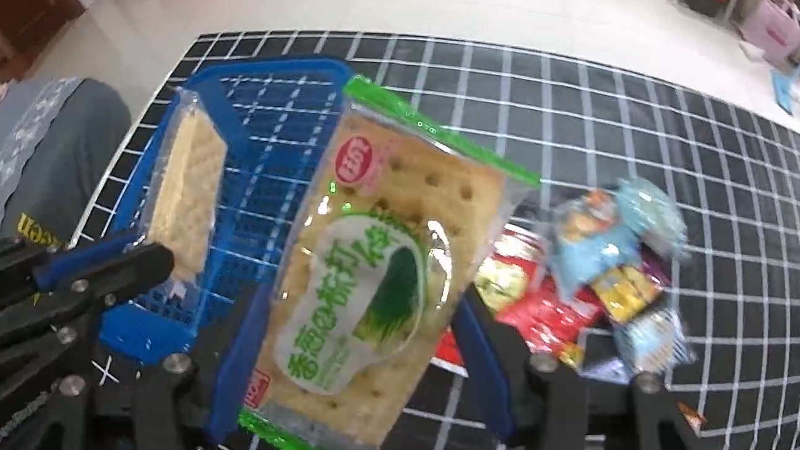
For a two-finger grasp, how wide is the cracker pack at pixel (404, 209)?
5.5 centimeters
What's the range from the camera to the cracker pack at pixel (404, 209)?
11.0 centimeters
The blue basket is how far from the camera?
45.4 centimeters
